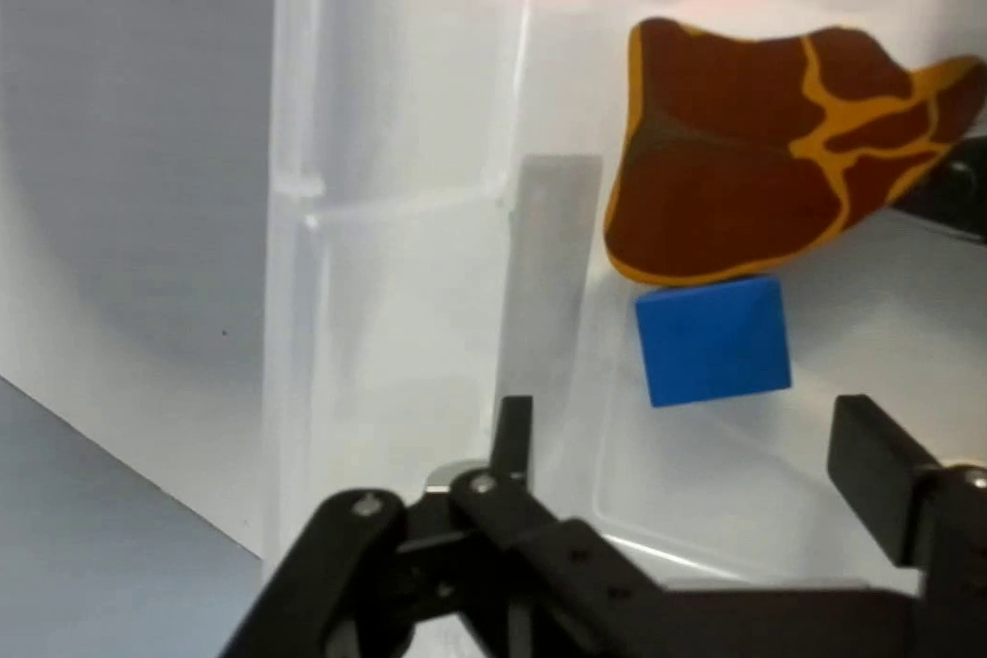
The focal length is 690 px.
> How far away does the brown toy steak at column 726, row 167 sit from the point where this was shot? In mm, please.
172 millimeters
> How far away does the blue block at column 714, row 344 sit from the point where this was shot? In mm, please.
180 millimeters
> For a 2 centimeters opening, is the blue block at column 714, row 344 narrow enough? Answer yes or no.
no
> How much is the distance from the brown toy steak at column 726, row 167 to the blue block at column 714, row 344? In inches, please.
1.8 inches
